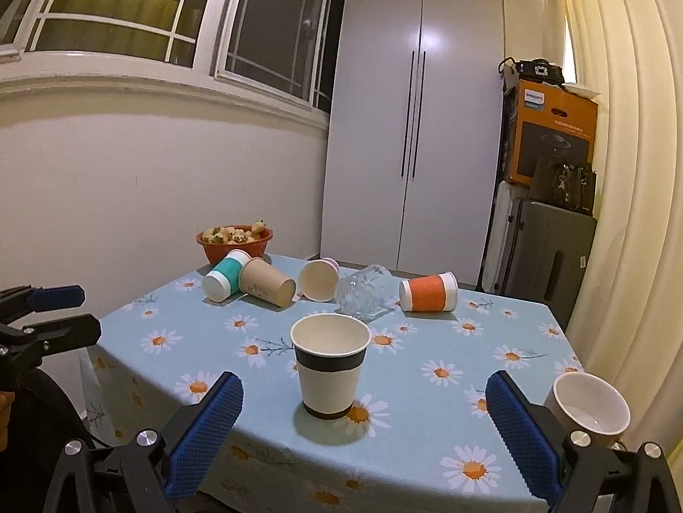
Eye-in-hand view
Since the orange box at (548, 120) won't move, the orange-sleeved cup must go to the right in the image to meet it.
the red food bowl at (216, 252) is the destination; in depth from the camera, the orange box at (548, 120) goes closer
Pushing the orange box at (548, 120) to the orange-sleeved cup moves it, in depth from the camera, closer
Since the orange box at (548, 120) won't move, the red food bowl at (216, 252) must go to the right in the image to meet it.
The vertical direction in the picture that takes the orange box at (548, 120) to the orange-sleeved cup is down.
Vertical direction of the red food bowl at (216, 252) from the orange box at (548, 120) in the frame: down
